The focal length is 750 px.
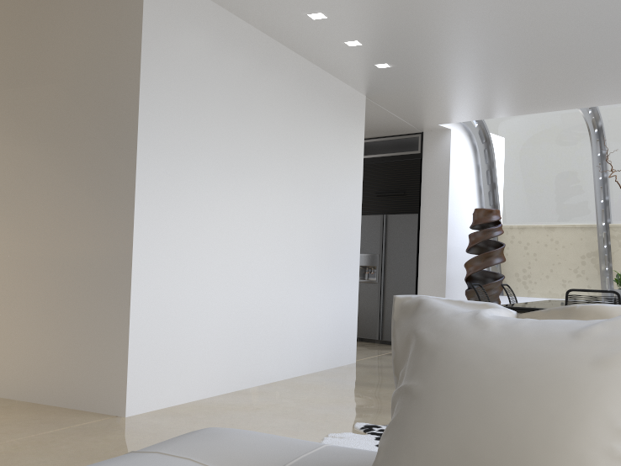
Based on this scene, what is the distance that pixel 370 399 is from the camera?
5.68 meters

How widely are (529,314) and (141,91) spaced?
154 inches

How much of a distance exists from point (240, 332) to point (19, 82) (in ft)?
8.04

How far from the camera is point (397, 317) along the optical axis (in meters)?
1.42

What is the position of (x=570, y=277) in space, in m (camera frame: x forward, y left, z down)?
(10.12, -3.48, 0.60)

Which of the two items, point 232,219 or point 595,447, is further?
point 232,219

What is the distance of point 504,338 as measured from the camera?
1.12 m

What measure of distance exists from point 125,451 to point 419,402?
2999 mm

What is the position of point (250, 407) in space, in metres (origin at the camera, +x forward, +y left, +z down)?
(5.14, 0.42, 1.21)

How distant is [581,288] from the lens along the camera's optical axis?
10.1 meters

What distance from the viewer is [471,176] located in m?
10.3

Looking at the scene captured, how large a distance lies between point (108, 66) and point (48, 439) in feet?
7.81

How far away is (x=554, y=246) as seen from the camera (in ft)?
33.3

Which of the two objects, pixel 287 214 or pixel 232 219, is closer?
pixel 232 219

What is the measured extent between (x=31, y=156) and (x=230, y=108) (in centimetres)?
150

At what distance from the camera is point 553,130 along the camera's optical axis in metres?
9.85

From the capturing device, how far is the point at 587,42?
242 inches

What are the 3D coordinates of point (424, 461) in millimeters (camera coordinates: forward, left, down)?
(1048, -161, 322)

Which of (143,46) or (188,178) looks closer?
(143,46)

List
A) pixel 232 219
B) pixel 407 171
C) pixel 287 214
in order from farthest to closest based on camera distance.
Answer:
1. pixel 407 171
2. pixel 287 214
3. pixel 232 219

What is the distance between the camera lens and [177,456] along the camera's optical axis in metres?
1.83

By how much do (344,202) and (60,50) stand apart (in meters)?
3.49

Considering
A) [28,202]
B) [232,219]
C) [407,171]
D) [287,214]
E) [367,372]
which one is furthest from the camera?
[407,171]
